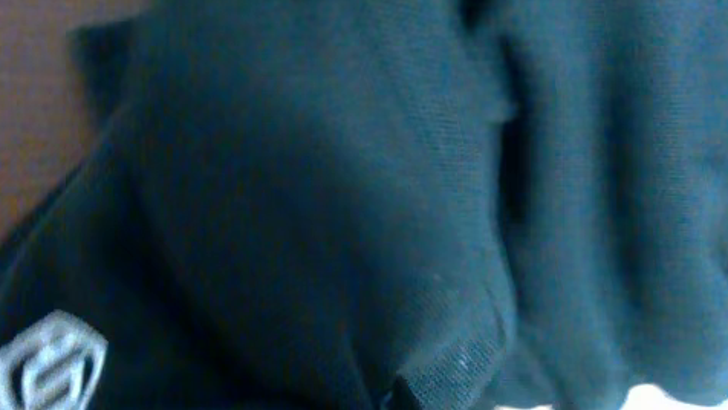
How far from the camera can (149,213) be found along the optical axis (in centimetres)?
10.2

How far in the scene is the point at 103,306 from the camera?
0.100 meters

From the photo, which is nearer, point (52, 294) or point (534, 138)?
point (52, 294)

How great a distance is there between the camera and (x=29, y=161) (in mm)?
100

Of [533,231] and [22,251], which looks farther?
[533,231]

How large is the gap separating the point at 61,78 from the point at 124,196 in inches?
1.13

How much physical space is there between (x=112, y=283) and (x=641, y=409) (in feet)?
0.723

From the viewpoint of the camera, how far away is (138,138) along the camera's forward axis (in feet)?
0.334

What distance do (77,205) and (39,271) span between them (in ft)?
0.048

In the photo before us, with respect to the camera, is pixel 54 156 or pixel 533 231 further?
pixel 533 231

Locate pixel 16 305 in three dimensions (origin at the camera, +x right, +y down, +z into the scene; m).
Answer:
(-0.068, 0.020, 0.095)

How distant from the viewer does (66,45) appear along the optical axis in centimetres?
10.5

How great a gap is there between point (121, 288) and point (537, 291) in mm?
121

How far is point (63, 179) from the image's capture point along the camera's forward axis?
103mm

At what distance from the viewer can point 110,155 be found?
10.2 cm

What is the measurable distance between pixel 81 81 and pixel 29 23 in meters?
0.014

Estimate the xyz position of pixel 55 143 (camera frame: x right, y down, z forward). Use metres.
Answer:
(-0.064, -0.013, 0.103)

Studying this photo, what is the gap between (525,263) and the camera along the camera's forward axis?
0.516 ft

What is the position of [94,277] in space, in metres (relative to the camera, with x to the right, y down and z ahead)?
(-0.055, 0.015, 0.100)

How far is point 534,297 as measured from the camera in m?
0.159
